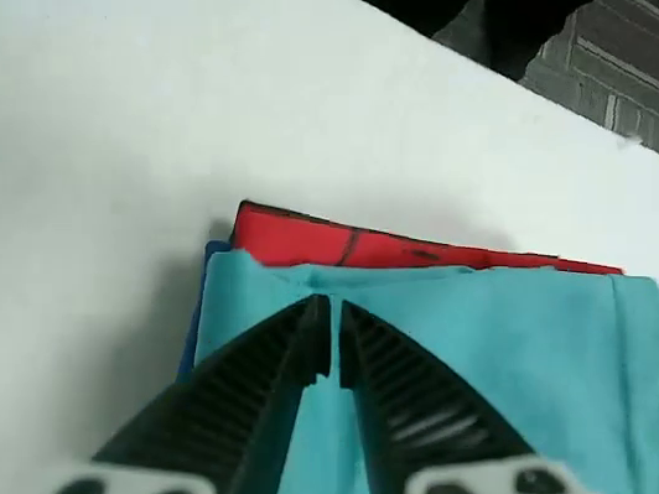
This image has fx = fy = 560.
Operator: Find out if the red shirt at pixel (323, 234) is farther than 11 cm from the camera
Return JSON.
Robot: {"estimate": true}
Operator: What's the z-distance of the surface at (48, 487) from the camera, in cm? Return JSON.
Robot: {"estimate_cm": 7.7}
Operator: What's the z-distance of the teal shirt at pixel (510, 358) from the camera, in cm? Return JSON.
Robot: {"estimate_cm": 20.6}
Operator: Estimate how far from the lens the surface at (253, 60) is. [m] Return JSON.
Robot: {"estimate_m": 0.283}
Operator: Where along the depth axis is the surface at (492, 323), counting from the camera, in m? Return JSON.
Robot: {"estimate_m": 0.208}
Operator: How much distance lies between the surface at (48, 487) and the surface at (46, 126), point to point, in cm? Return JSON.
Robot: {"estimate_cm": 20.6}
